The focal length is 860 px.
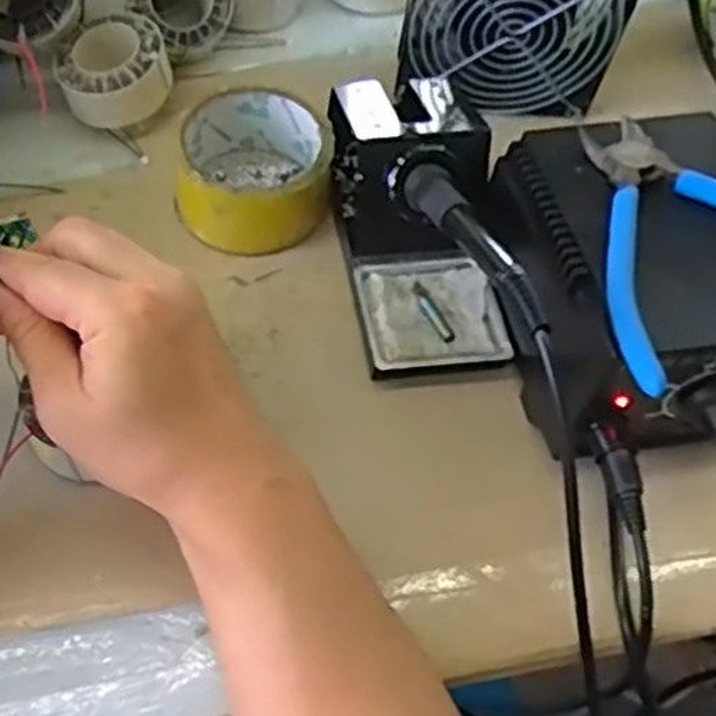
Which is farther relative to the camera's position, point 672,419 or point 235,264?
point 235,264

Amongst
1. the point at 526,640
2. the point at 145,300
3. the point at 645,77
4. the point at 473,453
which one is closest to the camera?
the point at 145,300

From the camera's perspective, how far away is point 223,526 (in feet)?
1.039

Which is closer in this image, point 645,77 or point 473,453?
point 473,453

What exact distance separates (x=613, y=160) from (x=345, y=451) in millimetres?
179

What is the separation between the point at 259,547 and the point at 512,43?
1.137ft

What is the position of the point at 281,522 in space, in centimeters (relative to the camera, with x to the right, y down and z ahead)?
(-2.9, 6.2, 32.2)

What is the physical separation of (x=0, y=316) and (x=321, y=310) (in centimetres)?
18.5

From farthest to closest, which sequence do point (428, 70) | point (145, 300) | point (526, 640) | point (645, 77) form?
point (645, 77) > point (428, 70) > point (526, 640) > point (145, 300)

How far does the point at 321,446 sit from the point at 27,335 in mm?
151

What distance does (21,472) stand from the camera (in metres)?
0.374

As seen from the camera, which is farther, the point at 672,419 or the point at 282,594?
the point at 672,419

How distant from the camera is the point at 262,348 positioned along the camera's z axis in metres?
0.451

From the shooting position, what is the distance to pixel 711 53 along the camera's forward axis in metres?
0.584

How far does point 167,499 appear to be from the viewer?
1.040 ft

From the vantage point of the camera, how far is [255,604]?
314mm

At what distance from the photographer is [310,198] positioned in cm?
46.6

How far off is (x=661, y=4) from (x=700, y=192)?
0.247 m

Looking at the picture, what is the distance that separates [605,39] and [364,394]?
25.2 cm

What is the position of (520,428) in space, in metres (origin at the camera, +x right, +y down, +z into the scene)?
(0.078, 0.036, 0.444)

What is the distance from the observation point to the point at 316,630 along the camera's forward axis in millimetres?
313

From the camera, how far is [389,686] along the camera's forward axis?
0.316 meters

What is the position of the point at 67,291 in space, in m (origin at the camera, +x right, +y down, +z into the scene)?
(-0.108, -0.025, 0.312)
